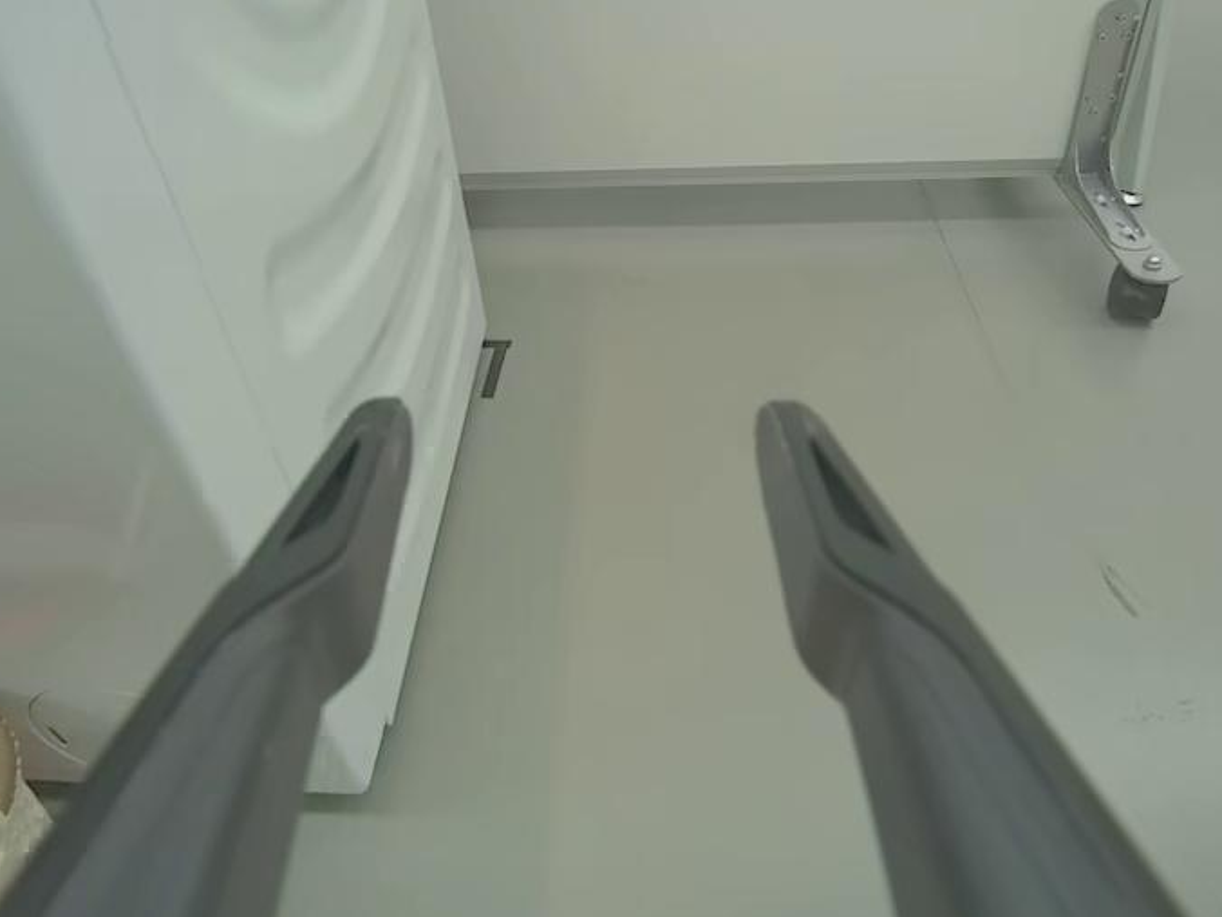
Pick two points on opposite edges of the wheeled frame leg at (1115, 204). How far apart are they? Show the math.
True size ~ 25.2 cm
Edges: (1091, 39), (1133, 320)
Size in the image = sqrt((1133 - 1091)**2 + (320 - 39)**2) = 284 px
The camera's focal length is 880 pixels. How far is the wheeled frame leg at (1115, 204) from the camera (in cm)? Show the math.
Depth = focal length * true size / size in the image = 880 * 25.2 / 284 = 78.1 cm
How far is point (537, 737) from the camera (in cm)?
52.4
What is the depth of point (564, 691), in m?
0.55
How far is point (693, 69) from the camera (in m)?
0.81
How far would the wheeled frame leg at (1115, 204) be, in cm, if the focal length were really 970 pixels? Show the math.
Depth = focal length * true size / size in the image = 970 * 25.2 / 284 = 86.1 cm
